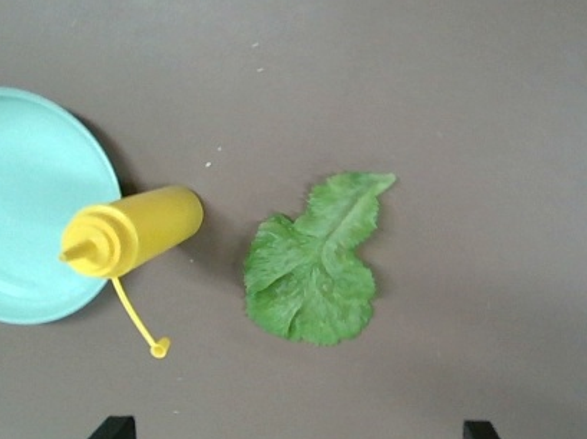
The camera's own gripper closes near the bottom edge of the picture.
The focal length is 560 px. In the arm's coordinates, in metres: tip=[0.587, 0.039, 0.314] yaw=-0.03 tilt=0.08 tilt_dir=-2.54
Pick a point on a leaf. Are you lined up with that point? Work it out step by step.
Leaf: pixel (310, 289)
Where the gripper would land: (348, 243)
Offset right in the picture: about -0.033 m
Offset up in the picture: about -0.042 m
Picture right, in the arm's axes = (cos(yaw), sin(yaw)) = (cos(-0.03), sin(-0.03)) = (1.000, -0.030)
Picture up, in the arm's axes = (-sin(yaw), cos(yaw)) = (0.030, 1.000)
Move = offset right * picture right + offset up * picture up = -0.033 * (1.000, -0.030) + (-0.042) * (0.030, 1.000) = (-0.034, -0.041) m
Target = tip + move = (0.587, 0.039) + (-0.034, -0.041) = (0.553, -0.002) m
Length of the move = sqrt((-0.034)^2 + (-0.041)^2) = 0.053 m
Lined up (within 0.02 m)? 0.053 >= 0.02, so no
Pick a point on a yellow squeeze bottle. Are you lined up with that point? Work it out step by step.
Yellow squeeze bottle: pixel (109, 238)
Where the gripper would land: (348, 243)
Offset right in the picture: about -0.136 m
Offset up in the picture: about 0.028 m
Picture right, in the arm's axes = (cos(yaw), sin(yaw)) = (cos(-0.03), sin(-0.03)) = (1.000, -0.030)
Picture up, in the arm's axes = (-sin(yaw), cos(yaw)) = (0.030, 1.000)
Move = offset right * picture right + offset up * picture up = -0.136 * (1.000, -0.030) + 0.028 * (0.030, 1.000) = (-0.135, 0.032) m
Target = tip + move = (0.587, 0.039) + (-0.135, 0.032) = (0.452, 0.071) m
Length of the move = sqrt((-0.135)^2 + 0.032^2) = 0.139 m
Lined up (within 0.02 m)? 0.139 >= 0.02, so no
